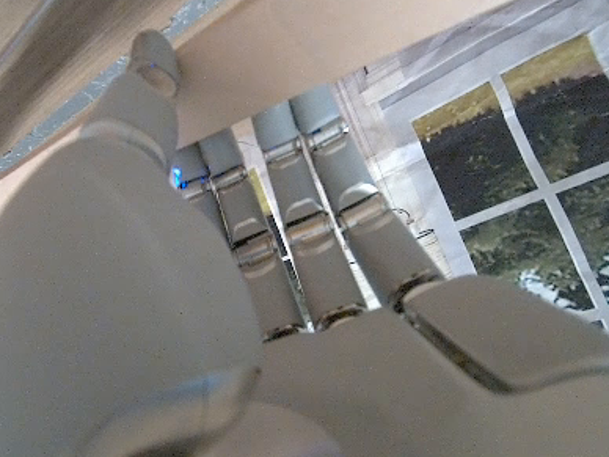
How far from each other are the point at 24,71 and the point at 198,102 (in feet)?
0.55

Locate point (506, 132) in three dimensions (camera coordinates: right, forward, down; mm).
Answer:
(207, 453, -93)

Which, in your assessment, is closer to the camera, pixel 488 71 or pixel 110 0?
pixel 110 0

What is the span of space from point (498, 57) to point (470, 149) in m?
0.09

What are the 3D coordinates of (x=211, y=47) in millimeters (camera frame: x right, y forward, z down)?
(-28, 104, -49)

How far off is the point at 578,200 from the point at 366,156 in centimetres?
20.8

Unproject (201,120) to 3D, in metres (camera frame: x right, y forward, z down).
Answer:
(-0.036, 0.120, -0.035)

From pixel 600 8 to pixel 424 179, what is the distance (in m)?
0.21

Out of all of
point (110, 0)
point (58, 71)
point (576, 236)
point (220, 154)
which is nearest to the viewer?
point (220, 154)

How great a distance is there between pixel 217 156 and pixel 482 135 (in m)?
0.40

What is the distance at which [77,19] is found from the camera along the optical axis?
0.597 ft

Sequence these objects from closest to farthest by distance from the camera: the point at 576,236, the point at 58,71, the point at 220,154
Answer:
1. the point at 220,154
2. the point at 58,71
3. the point at 576,236

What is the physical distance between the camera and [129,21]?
0.671ft

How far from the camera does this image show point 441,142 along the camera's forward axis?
0.46 m

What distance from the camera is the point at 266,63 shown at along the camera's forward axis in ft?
0.36

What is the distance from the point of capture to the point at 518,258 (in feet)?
1.46

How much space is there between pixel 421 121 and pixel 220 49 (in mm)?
398

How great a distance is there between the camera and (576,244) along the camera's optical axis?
0.44m

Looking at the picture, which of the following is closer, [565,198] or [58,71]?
[58,71]

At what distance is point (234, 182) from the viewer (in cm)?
13.0

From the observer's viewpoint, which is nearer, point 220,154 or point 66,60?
point 220,154

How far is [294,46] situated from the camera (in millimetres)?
106

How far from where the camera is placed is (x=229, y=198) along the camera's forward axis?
0.420ft
